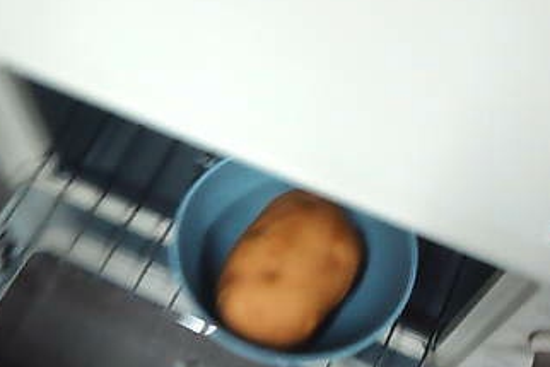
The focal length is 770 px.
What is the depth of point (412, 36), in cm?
33.5
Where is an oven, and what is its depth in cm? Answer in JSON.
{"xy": [482, 77], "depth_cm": 32.5}
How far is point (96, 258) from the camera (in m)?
0.487
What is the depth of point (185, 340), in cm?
50.2
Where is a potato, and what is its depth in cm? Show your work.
Position in the image: (292, 265)
Opposite edges: (241, 236), (336, 306)
Size in the image = sqrt((336 - 241)**2 + (306 - 236)**2) = 118 px
Real size ~ 5.7 cm
Depth = focal length * real size / size in the image = 770 * 5.7 / 118 = 37.2 cm
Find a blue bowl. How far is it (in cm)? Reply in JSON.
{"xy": [228, 197], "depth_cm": 39.9}
